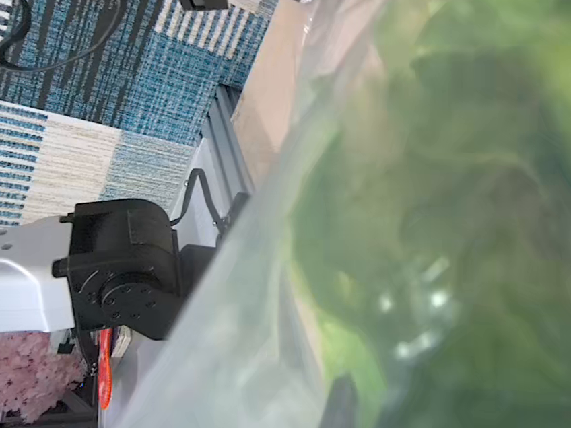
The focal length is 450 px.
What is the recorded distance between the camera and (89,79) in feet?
2.003

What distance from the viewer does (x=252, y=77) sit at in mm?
546

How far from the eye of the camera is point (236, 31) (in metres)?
0.617

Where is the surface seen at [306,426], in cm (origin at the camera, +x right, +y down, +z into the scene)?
(1.0, 7.0, 17.8)

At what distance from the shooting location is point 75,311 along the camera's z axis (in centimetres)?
35.5

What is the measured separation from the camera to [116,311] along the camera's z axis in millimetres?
356

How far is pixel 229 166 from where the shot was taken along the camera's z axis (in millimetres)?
564

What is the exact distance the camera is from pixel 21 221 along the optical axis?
27.85 inches

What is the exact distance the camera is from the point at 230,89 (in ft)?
2.174

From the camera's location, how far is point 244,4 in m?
0.595
